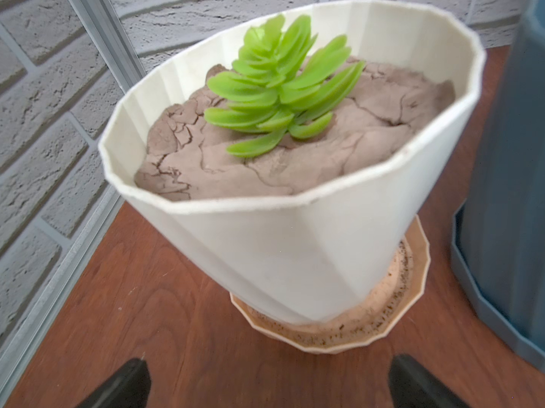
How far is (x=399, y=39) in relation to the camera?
4.69 inches

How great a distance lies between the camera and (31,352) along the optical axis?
9.36 inches

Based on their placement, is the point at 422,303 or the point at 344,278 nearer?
the point at 344,278

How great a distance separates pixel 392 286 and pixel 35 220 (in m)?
0.359

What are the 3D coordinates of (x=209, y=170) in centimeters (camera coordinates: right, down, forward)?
(-2.6, -1.3, 10.8)

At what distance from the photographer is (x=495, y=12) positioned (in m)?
0.339

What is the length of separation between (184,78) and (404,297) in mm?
179

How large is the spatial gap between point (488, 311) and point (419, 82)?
4.54 inches

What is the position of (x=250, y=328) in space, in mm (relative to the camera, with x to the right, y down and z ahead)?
(-15, 80, 170)

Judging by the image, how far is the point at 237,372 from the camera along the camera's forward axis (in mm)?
153

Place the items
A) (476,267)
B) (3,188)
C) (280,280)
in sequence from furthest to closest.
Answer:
(3,188), (476,267), (280,280)

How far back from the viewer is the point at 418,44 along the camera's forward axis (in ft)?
0.367

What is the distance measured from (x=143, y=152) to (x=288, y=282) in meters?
0.086

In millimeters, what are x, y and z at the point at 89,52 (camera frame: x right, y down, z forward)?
(-250, -193, 360)

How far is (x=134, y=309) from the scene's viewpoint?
19.9cm

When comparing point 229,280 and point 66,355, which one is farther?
point 66,355

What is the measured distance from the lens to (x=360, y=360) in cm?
14.4

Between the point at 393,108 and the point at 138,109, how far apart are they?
0.112 metres

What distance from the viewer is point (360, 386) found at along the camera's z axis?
0.136 m

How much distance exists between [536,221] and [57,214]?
1.331 ft

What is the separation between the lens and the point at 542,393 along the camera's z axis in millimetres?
121

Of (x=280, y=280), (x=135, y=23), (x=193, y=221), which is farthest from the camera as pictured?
(x=135, y=23)

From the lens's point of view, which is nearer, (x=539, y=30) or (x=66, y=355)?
(x=539, y=30)
